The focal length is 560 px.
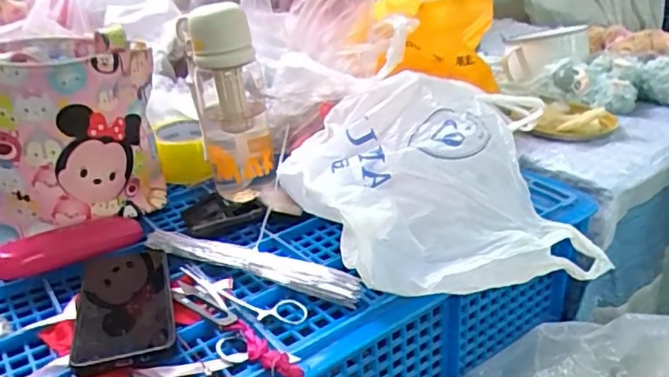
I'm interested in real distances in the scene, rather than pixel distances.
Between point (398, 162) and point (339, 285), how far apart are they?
0.408 feet

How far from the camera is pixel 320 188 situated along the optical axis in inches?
19.96

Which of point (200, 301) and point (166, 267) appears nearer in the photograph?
point (200, 301)

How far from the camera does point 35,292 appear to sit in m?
0.536

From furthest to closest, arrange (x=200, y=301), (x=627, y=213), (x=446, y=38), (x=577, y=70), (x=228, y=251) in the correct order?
1. (x=577, y=70)
2. (x=446, y=38)
3. (x=627, y=213)
4. (x=228, y=251)
5. (x=200, y=301)

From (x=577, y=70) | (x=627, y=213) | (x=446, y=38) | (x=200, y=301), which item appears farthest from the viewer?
(x=577, y=70)

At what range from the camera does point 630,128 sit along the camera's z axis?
81.9 centimetres

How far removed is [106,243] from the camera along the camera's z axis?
583 mm

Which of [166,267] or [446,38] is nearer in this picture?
[166,267]

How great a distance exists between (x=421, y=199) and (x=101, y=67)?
0.347 metres

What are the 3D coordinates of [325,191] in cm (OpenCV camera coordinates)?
(-0.8, 0.2, 50.3)

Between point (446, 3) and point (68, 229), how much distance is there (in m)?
0.520

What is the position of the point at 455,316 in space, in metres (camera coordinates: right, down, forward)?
(0.120, 0.126, 0.557)

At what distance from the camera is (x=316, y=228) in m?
0.636

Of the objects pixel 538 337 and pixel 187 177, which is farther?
pixel 187 177

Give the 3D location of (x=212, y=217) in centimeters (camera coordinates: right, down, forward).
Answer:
(-14.0, 3.3, 64.7)

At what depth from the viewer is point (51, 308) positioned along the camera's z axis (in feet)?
1.669

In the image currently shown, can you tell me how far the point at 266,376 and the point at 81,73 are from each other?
0.349m

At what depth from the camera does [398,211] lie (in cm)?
52.3

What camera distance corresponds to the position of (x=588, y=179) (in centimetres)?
70.0

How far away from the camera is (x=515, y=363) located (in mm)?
544

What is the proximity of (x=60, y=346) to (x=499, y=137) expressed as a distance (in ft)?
1.400

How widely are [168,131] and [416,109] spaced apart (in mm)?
396
